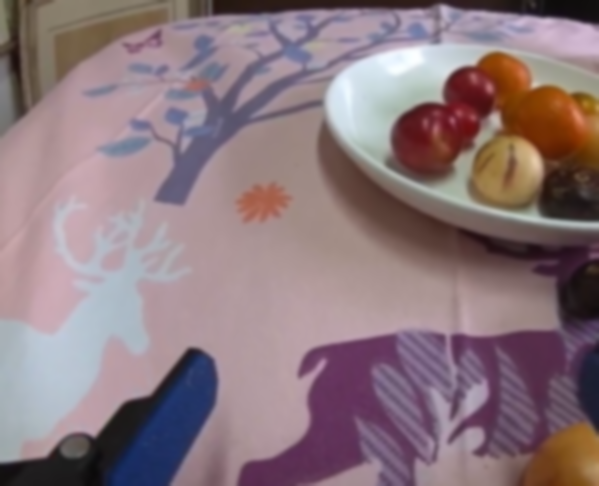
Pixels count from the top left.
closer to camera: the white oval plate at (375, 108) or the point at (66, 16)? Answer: The white oval plate at (375, 108).
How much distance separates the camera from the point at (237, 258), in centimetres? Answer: 22.4 cm.
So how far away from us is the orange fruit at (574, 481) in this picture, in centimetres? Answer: 10.0 cm.
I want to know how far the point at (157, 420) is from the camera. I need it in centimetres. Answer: 8.9 cm.
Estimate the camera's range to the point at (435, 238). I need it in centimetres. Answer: 21.9 cm.
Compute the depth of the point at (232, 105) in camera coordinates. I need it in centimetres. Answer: 35.3 cm.
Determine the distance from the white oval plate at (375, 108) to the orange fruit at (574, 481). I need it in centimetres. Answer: 26.6 cm.
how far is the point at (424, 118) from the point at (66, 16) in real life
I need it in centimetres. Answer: 126.6 cm.
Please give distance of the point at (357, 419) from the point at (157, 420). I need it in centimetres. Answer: 8.9 cm.
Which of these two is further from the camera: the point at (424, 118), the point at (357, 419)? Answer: The point at (424, 118).
